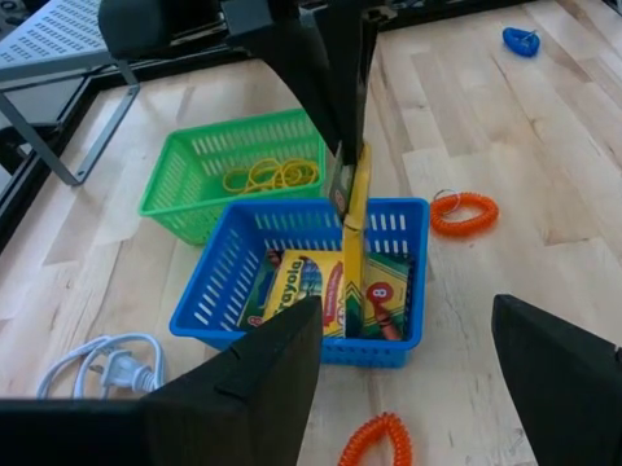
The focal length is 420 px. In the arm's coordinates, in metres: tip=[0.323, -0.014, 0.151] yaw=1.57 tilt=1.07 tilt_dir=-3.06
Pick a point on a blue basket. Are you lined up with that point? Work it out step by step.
Blue basket: pixel (262, 225)
Going straight down, the gripper lands at: (435, 465)
Gap right in the image: about -0.117 m
Gap up in the image: about 0.163 m
Image right, in the arm's axes = (cos(yaw), sin(yaw)) = (cos(1.57), sin(1.57)) = (0.001, 1.000)
Image up, in the arm's axes = (-sin(yaw), cos(yaw)) = (-1.000, 0.001)
Move = gap right * image right + gap up * image up = -0.117 * (0.001, 1.000) + 0.163 * (-1.000, 0.001) = (-0.163, -0.117) m
New position = tip + move = (0.323, -0.014) + (-0.163, -0.117) = (0.160, -0.131) m
Distance to move = sqrt((-0.163)^2 + (-0.117)^2) = 0.201 m
Lined up (within 0.02 m)? 0.201 >= 0.02, so no
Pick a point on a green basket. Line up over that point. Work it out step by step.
Green basket: pixel (242, 146)
Going straight down, the gripper lands at: (435, 465)
Gap right in the image: about -0.159 m
Gap up in the image: about 0.277 m
Image right, in the arm's axes = (cos(yaw), sin(yaw)) = (cos(1.57), sin(1.57)) = (0.001, 1.000)
Image up, in the arm's axes = (-sin(yaw), cos(yaw)) = (-1.000, 0.001)
Move = gap right * image right + gap up * image up = -0.159 * (0.001, 1.000) + 0.277 * (-1.000, 0.001) = (-0.277, -0.159) m
New position = tip + move = (0.323, -0.014) + (-0.277, -0.159) = (0.046, -0.173) m
Distance to move = sqrt((-0.277)^2 + (-0.159)^2) = 0.319 m
Already lined up (within 0.02 m)? 0.319 >= 0.02, so no
